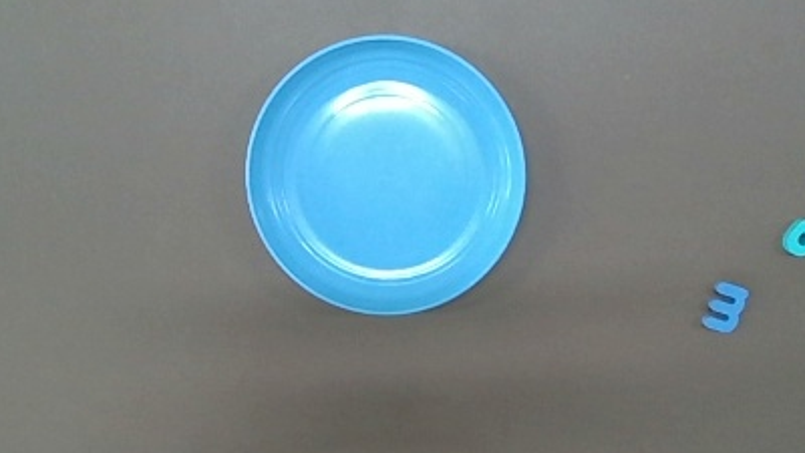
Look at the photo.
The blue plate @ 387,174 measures 197 millimetres across.
